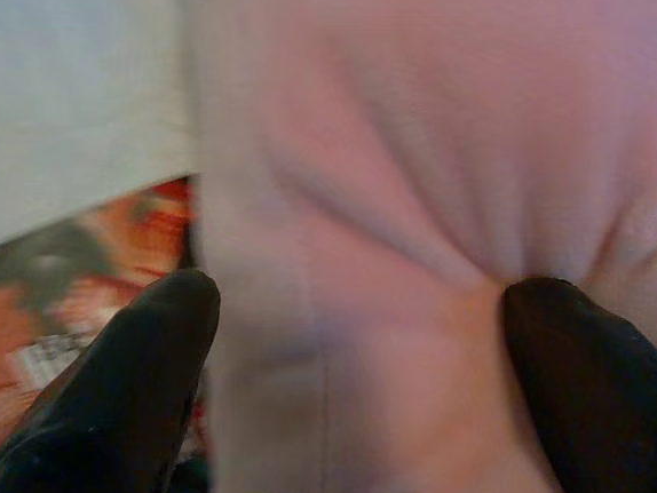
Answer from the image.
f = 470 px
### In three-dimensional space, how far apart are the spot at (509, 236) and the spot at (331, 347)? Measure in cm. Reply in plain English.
Somewhere around 4.3cm.

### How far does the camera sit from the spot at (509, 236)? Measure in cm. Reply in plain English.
About 9.5cm from the camera.

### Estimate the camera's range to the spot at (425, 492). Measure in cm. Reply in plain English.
It's about 8.9cm away.

